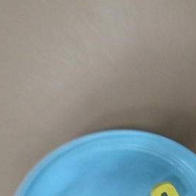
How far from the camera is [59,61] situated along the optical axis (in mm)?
258

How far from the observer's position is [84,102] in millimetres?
259

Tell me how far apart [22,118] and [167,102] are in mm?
133

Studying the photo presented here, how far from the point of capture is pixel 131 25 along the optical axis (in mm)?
252

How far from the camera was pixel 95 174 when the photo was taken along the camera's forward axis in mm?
253

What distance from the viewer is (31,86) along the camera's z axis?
26.1cm

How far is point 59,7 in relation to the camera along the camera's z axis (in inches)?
10.07

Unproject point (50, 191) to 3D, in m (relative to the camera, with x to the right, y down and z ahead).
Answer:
(-0.043, 0.085, 0.254)

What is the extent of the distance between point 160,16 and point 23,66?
0.129 m

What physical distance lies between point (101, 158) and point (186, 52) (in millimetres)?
122

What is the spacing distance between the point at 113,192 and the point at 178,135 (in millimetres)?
80

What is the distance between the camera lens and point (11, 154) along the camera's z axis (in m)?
0.266

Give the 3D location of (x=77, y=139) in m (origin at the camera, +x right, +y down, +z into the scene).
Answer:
(-0.019, 0.038, 0.261)

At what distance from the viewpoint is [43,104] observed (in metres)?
0.261
